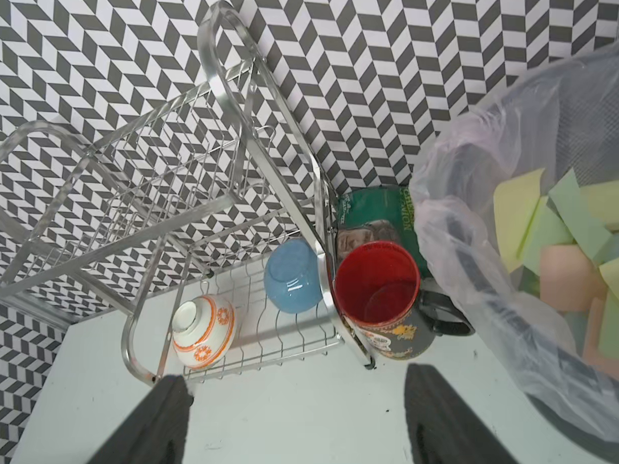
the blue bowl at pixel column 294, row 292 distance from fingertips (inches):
14.7
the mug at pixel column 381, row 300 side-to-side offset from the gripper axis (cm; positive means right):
+16.0
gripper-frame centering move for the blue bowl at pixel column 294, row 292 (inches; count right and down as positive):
+1.7, +9.4
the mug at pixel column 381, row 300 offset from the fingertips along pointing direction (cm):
28.1
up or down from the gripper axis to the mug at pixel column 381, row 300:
down
